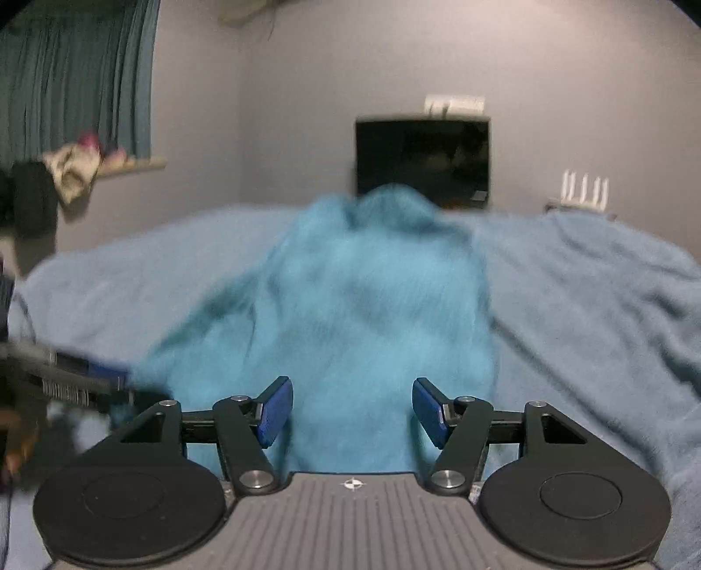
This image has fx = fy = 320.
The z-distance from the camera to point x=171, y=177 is 75 in.
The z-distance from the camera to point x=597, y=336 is 11 in.
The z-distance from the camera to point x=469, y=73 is 64 in.
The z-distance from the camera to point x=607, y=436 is 7 in.
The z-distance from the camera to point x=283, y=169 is 95 in.
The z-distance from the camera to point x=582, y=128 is 57 in.
